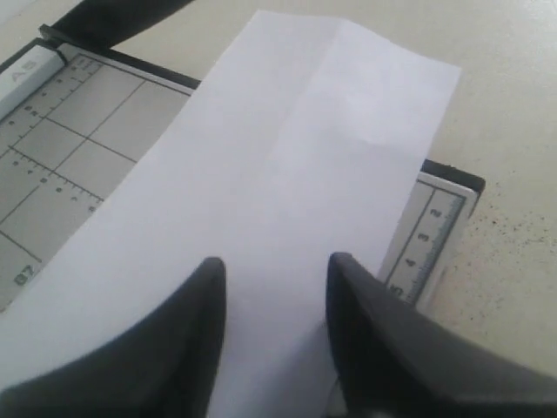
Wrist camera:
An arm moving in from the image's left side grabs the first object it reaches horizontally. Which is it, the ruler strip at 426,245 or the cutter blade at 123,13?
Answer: The cutter blade.
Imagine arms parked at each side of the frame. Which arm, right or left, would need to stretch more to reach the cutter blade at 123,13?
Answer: Right.
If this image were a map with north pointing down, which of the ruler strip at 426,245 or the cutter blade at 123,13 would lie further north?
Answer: The ruler strip.
